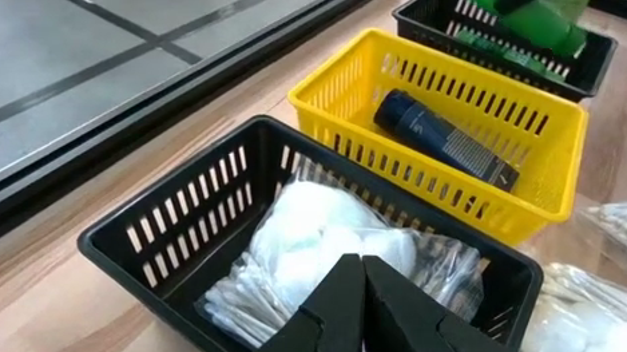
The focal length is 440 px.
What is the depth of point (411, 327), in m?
0.069
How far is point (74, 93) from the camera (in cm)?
163.3
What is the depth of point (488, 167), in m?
0.281
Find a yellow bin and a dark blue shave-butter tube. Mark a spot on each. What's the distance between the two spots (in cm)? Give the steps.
Yellow bin: pixel (518, 118), depth ≈ 28.3 cm
Dark blue shave-butter tube: pixel (419, 129), depth ≈ 28.8 cm
Gap in the image plane ≈ 6.4 cm
Depth gap = 28.8 - 28.3 = 0.5 cm
Straight-line distance = √(gap in the image plane² + depth gap²) = √(6.4² + 0.5²) = 6.4 cm
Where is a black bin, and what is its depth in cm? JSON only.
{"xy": [440, 14], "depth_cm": 40.2}
